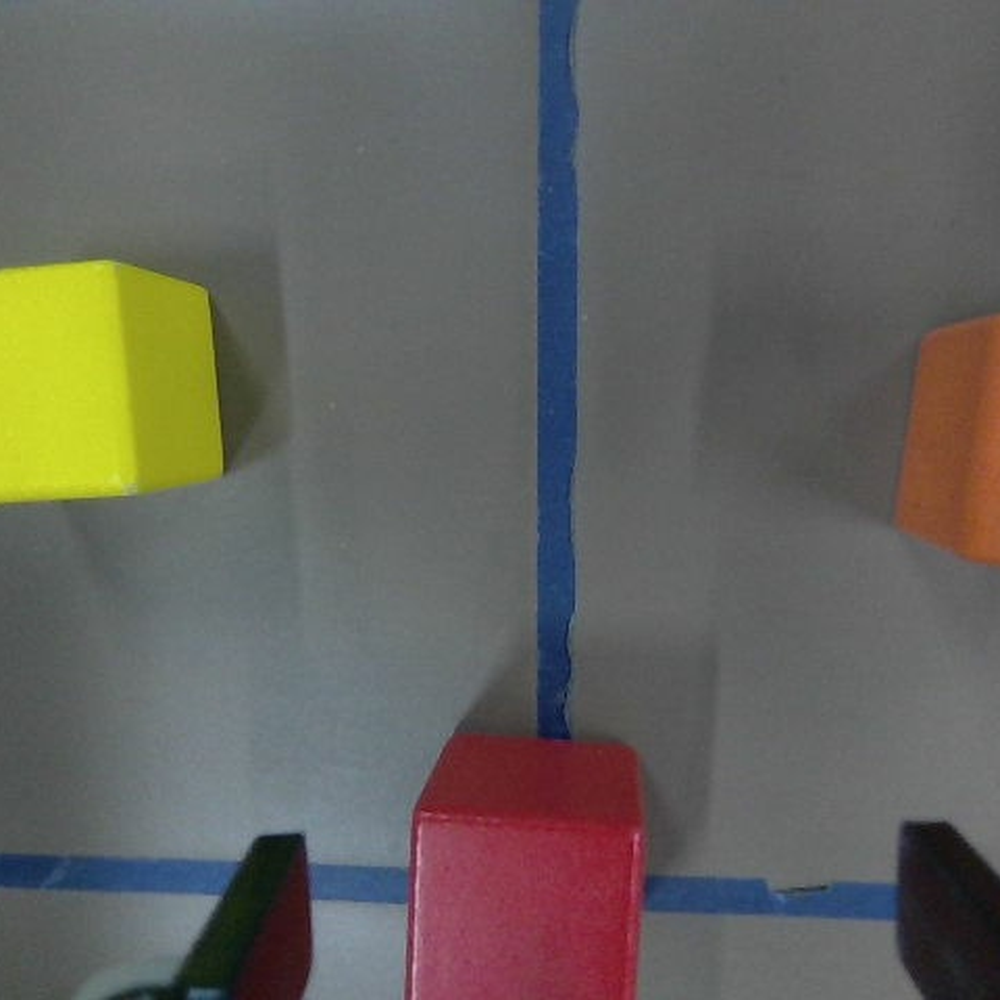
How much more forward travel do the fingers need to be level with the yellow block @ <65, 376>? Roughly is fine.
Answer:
5 centimetres
